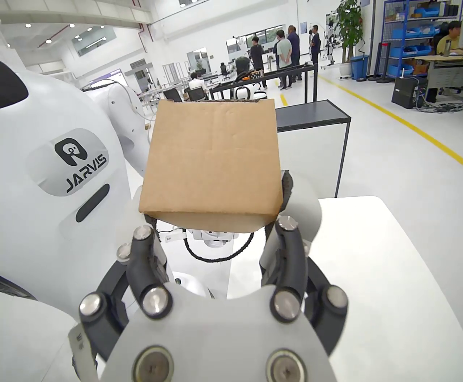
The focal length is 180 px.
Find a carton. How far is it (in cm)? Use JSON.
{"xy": [213, 162], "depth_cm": 10.2}
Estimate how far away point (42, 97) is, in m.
0.20
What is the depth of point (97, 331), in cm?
5.6
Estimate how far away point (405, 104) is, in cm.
273.9
